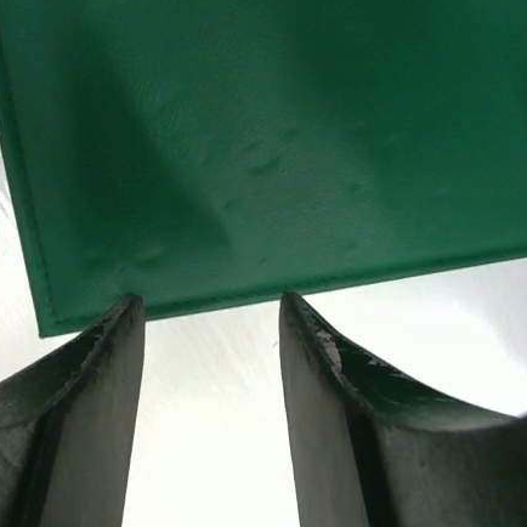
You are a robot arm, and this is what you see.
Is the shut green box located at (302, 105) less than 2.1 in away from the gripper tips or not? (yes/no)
No.
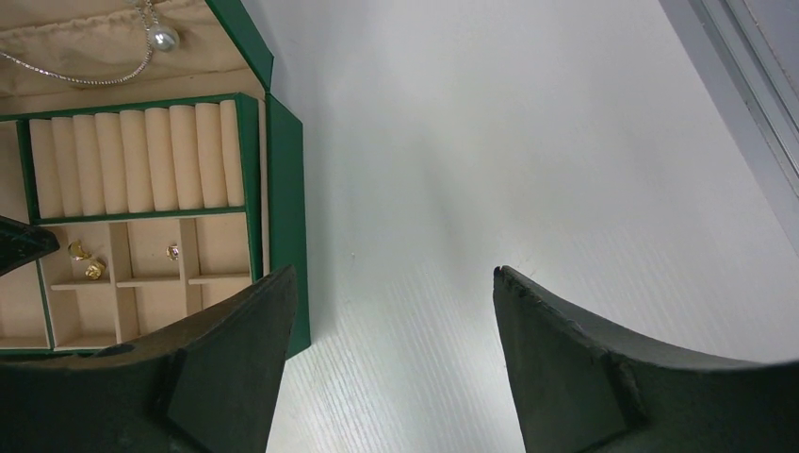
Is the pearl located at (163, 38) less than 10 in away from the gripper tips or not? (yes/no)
Yes.
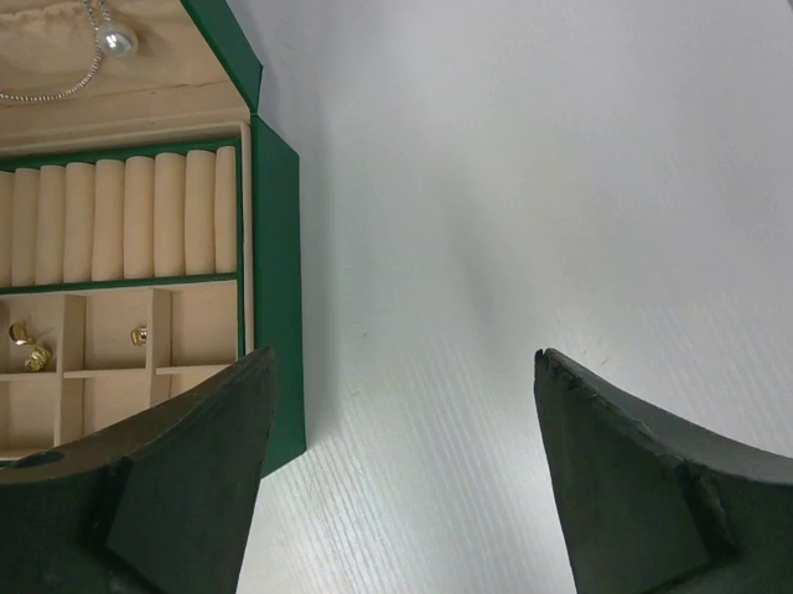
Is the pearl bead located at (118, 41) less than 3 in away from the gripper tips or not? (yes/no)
No.
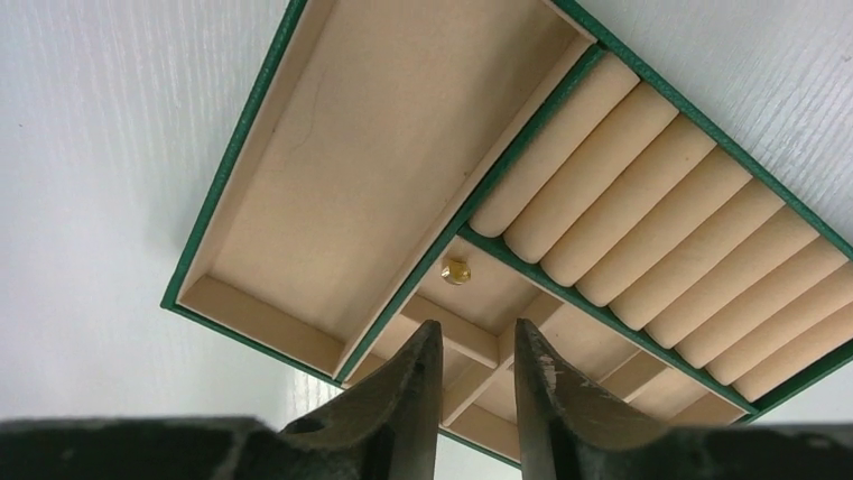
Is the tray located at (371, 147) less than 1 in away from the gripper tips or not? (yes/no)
No.
